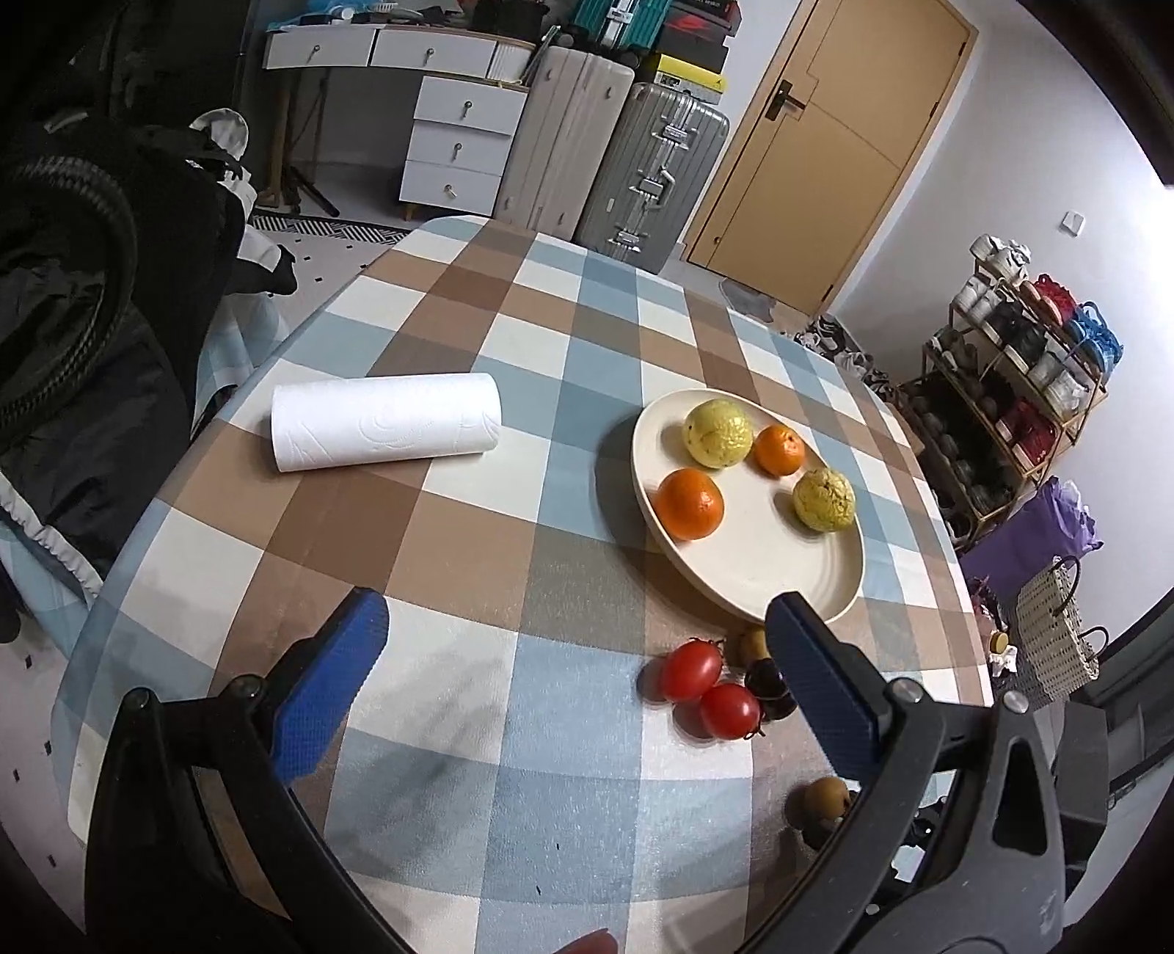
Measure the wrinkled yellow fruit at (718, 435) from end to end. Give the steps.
True size: about 4.7 cm
Edge pixels: (703, 404), (733, 465)
Size in pixels = sqrt((733 - 703)^2 + (465 - 404)^2) = 68 px
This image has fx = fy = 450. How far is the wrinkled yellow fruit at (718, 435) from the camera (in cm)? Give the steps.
Depth = focal length * true size / size in pixels = 450 * 4.7 / 68 = 31.1 cm
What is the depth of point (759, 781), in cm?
18.0
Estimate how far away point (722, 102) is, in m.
1.404
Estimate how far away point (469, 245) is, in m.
0.442
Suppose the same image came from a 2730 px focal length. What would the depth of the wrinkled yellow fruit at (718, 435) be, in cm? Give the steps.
Depth = focal length * true size / size in pixels = 2730 * 4.7 / 68 = 188.7 cm
